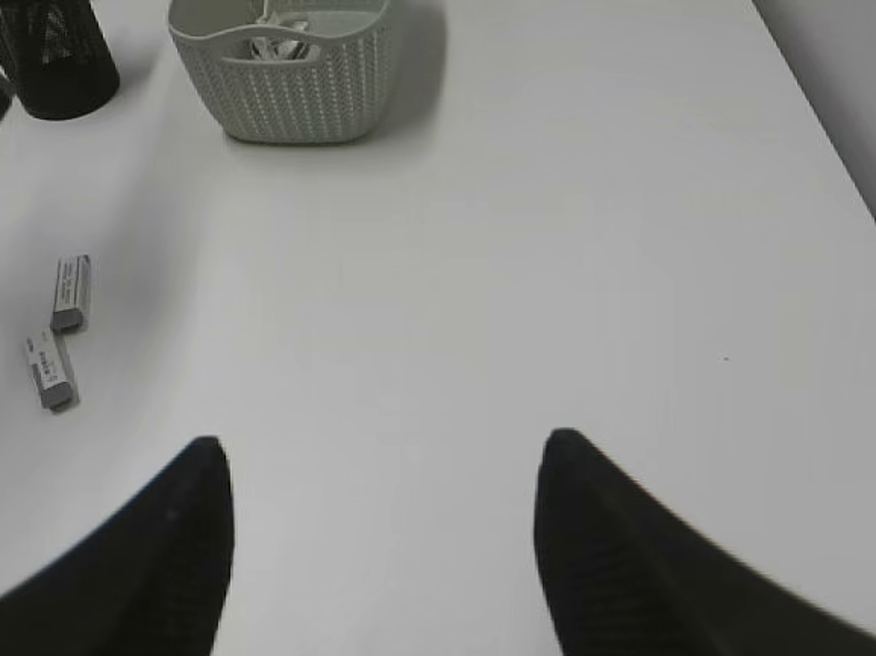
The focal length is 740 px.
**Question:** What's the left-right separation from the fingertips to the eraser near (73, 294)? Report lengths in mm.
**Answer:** 181 mm to the left.

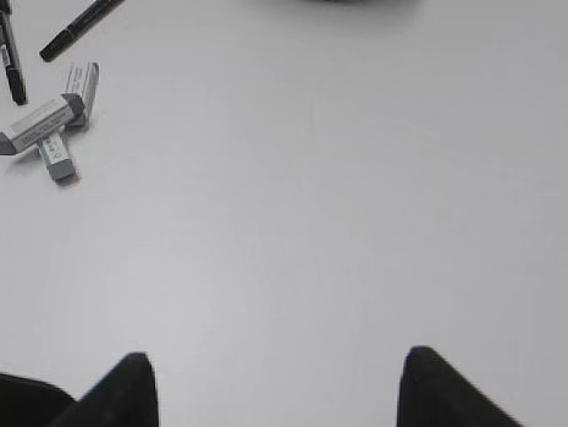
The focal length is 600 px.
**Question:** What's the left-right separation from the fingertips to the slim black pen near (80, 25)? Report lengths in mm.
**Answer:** 145 mm to the left.

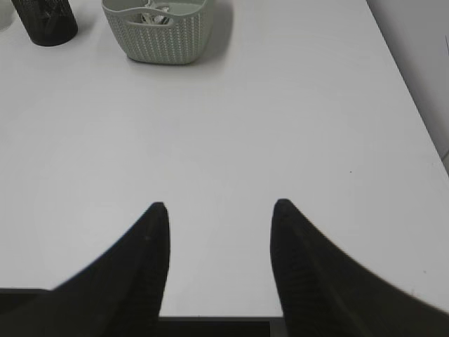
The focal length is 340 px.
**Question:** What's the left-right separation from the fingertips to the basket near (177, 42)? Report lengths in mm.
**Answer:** 56 mm to the left.

